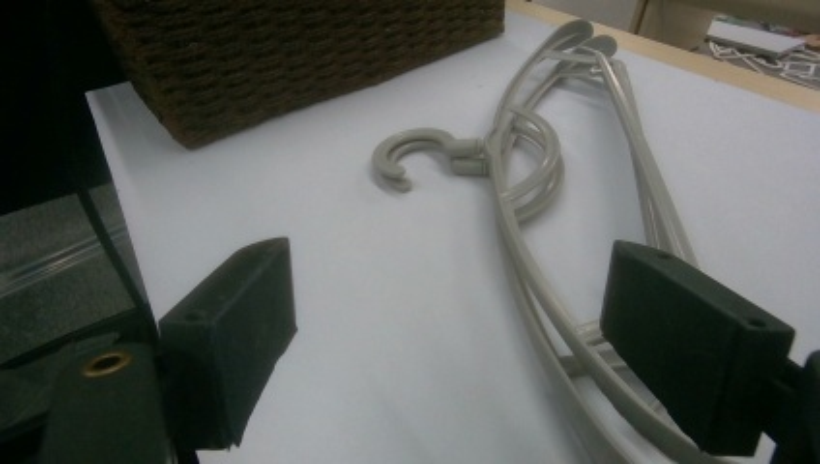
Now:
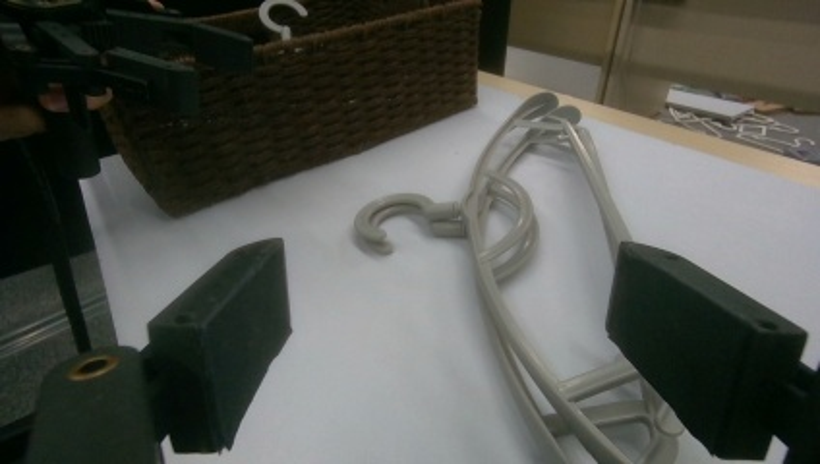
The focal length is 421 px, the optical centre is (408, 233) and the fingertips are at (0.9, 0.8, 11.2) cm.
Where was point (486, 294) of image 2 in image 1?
[508, 236]
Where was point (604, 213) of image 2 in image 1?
[635, 155]
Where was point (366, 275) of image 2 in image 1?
[384, 213]
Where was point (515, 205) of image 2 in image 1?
[540, 144]
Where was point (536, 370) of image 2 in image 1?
[556, 313]
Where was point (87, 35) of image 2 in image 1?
out of view
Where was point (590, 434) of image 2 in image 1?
[606, 375]
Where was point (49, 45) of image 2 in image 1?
out of view
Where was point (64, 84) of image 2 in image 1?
out of view
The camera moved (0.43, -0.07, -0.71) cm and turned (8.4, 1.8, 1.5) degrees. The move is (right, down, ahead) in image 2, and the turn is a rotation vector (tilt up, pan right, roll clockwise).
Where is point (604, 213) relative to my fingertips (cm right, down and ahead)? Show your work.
Match in image 1: (635, 155)
Lens distortion: small, but the point shifts too little to triangulate reliably
Depth by eye ~ 29.5 cm
Right of the camera = (x - centre x) * depth / focal length = (604 - 408) * 29.5 / 421 = 13.7 cm
Down from the camera = (y - centre y) * depth / focal length = (213 - 233) * 29.5 / 421 = -1.4 cm
Offset = (right, down, depth) - fingertips = (13.7, -1.4, 29.5) - (0.9, 0.8, 11.2) = (12.8, -2.2, 18.3) cm
If I closed now, would that point be between the fingertips? no
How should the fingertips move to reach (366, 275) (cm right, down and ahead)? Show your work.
Match in image 1: (384, 213)
Lens distortion: small
Corrected for the turn = (384, 213) rotated by (-8.4, -1.8, -1.5) degrees = (371, 276)
Disparity in x = 371 - 366 = 5 px, too small to triangulate
Depth by eye ~ 29.6 cm
Right of the camera = (x - centre x) * depth / focal length = (366 - 408) * 29.6 / 421 = -3.0 cm
Down from the camera = (y - centre y) * depth / focal length = (275 - 233) * 29.6 / 421 = 3.0 cm
Offset = (right, down, depth) - fingertips = (-3.0, 3.0, 29.6) - (0.9, 0.8, 11.2) = (-3.9, 2.2, 18.4) cm
If I closed now, would that point be between the fingertips? no
